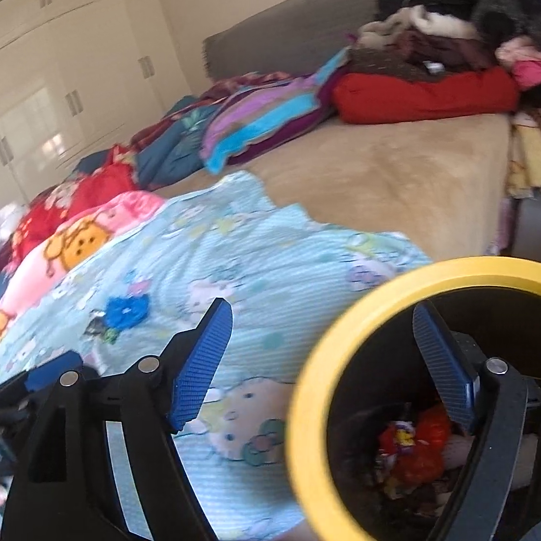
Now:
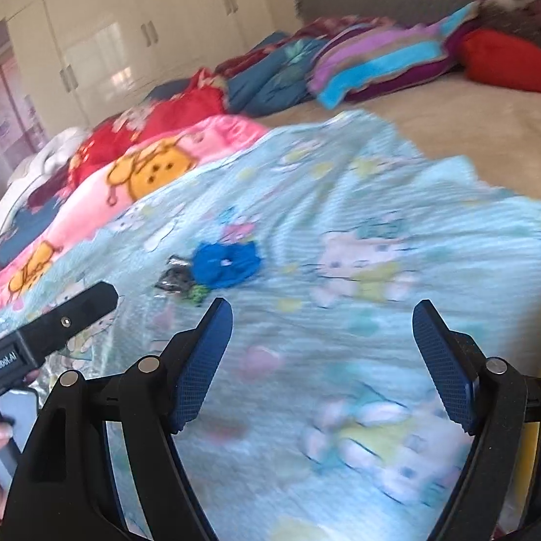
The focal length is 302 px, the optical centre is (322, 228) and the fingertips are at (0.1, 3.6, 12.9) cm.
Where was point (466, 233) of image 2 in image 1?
[281, 267]
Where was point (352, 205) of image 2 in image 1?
[210, 258]
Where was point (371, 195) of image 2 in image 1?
[224, 248]
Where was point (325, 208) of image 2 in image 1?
[192, 263]
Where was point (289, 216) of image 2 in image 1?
[169, 272]
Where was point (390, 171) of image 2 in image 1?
[242, 226]
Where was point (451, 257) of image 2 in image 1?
[267, 287]
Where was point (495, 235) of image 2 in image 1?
[303, 265]
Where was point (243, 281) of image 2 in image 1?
[139, 322]
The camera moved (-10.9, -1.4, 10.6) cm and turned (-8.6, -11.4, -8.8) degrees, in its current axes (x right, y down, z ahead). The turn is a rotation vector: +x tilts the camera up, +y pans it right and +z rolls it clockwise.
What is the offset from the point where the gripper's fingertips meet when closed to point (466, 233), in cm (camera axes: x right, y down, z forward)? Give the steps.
In image 1: (281, 267)
Lens distortion: too large to triangulate
Depth ≈ 24.4 cm
Right of the camera ≈ 12.7 cm
Down from the camera ≈ 0.5 cm
Offset = (right, down, depth) - fingertips = (12.7, 0.5, 24.4) - (0.1, 3.6, 12.9) = (12.6, -3.1, 11.5) cm
Would the fingertips close on that exact spot? no
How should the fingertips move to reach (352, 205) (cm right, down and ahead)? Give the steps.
In image 1: (210, 258)
Lens distortion: too large to triangulate
Depth ≈ 32.9 cm
Right of the camera = (x - centre x) · depth / focal length = (352 - 322) · 32.9 / 302 = 3.3 cm
Down from the camera = (y - centre y) · depth / focal length = (205 - 228) · 32.9 / 302 = -2.5 cm
Offset = (right, down, depth) - fingertips = (3.3, -2.5, 32.9) - (0.1, 3.6, 12.9) = (3.2, -6.1, 20.0) cm
Would the fingertips close on that exact spot? no
